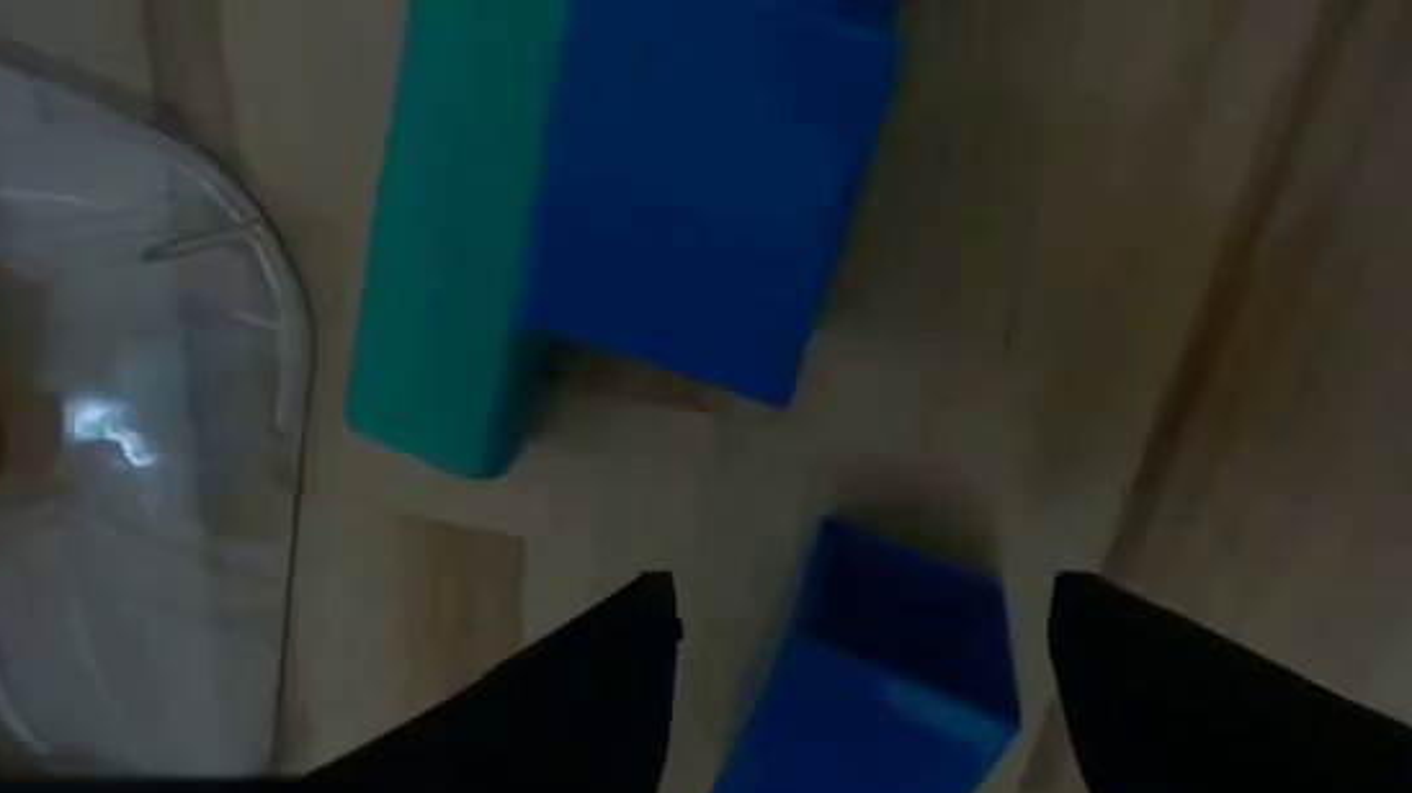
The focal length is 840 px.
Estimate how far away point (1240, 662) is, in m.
0.078
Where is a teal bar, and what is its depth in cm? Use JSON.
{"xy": [449, 258], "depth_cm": 9.7}
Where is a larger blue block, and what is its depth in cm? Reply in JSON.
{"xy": [707, 191], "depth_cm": 7.7}
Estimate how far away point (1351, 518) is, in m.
0.116
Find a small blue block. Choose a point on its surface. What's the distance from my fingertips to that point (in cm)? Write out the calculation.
Where the fingertips would meet: pixel (879, 616), depth ≈ 11.0 cm
Small blue block: pixel (859, 722), depth ≈ 10.2 cm
Ahead = object depth - fingertip depth = 10.2 - 11.0 = -0.8 cm
Right of the fingertips ≈ -0.3 cm
Down from the fingertips ≈ 1.2 cm
Straight-line distance = √(ahead² + right² + down²) = √((-0.8)² + (-0.3)² + 1.2²) = 1.5 cm
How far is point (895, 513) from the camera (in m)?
0.124
